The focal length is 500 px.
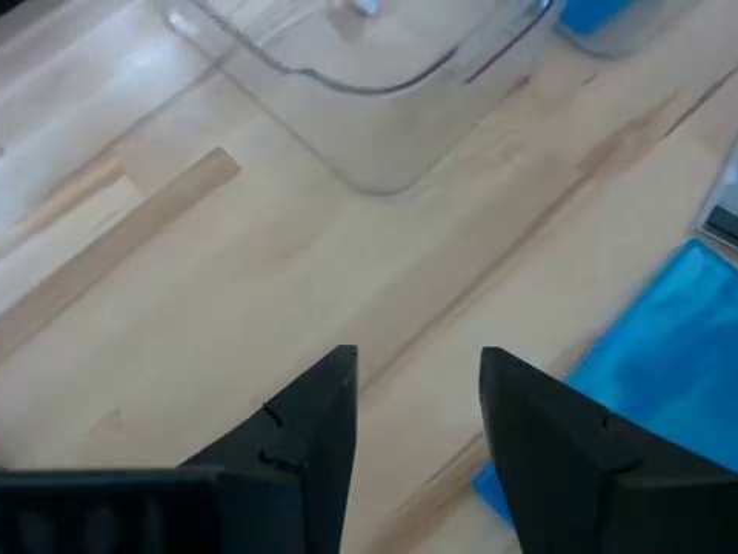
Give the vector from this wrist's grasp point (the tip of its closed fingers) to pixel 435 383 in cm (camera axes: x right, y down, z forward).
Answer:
(2.5, 3.8, 16.0)

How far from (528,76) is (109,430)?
0.33 metres

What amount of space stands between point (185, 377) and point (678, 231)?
0.30 m

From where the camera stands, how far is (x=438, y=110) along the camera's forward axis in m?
0.32

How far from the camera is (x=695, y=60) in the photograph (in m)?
0.33

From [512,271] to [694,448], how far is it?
13.0cm

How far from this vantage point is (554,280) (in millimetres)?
286

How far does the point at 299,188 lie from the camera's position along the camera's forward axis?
0.982ft

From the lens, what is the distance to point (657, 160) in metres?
0.31

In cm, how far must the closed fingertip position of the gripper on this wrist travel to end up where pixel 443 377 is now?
16.7

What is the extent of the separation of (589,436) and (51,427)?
0.28 metres

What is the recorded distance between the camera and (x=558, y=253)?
0.955 ft

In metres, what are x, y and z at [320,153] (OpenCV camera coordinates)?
(-0.030, -0.076, 0.306)

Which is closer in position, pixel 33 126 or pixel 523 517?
pixel 523 517

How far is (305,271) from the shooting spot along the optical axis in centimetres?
28.5

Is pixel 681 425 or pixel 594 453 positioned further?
pixel 681 425

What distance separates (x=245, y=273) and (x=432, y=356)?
0.12 m

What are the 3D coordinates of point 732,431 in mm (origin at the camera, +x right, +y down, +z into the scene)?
(190, 81, 254)

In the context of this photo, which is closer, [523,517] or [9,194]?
[523,517]

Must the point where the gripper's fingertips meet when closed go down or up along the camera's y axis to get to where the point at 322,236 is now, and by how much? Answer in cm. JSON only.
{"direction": "up", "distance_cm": 4.4}

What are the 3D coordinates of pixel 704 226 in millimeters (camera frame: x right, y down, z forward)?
(197, -29, 287)

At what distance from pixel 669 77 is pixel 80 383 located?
1.336ft

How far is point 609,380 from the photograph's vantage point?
26.2 centimetres

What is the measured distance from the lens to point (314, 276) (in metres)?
0.28

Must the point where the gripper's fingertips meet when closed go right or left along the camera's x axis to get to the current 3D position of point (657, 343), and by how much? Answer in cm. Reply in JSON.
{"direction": "right", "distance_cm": 14.4}
